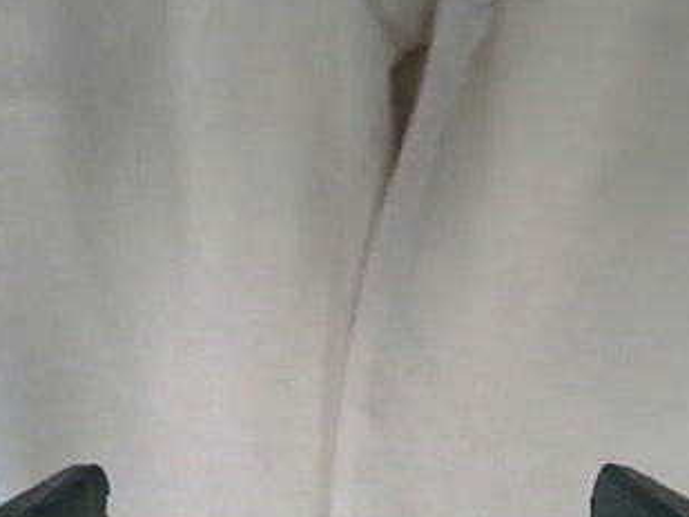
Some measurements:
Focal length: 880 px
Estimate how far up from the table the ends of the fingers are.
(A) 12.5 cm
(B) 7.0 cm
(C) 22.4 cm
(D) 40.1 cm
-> B
